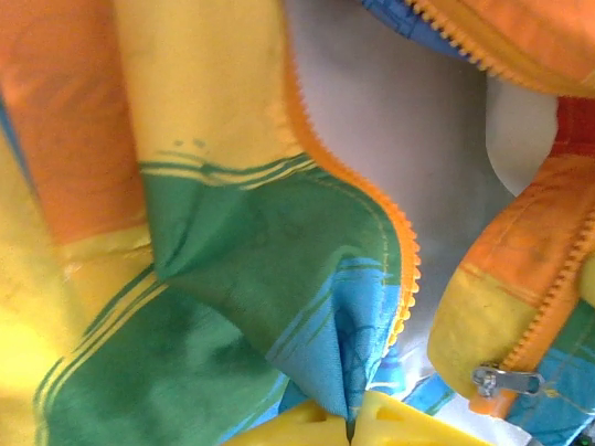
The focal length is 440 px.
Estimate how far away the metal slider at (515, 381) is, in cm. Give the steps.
Actual size ≈ 2.3 cm
Opposite edges: (474, 381), (543, 381)
Apparent size = 543 - 474 = 69 px
Distance = focal length * actual size / apparent size = 440 * 2.3 / 69 = 14.7 cm
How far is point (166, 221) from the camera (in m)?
0.099
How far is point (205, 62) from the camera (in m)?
0.096
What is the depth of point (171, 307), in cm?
11.9
